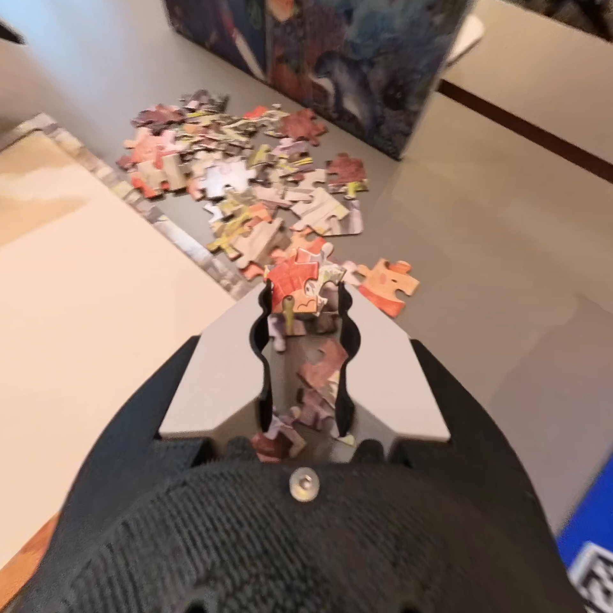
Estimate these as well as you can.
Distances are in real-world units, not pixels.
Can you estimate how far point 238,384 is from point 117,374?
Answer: Around 5.3 inches.
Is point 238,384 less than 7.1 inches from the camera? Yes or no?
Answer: Yes.
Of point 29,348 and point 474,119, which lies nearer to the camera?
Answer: Point 29,348.
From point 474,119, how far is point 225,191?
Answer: Around 9.2 inches.
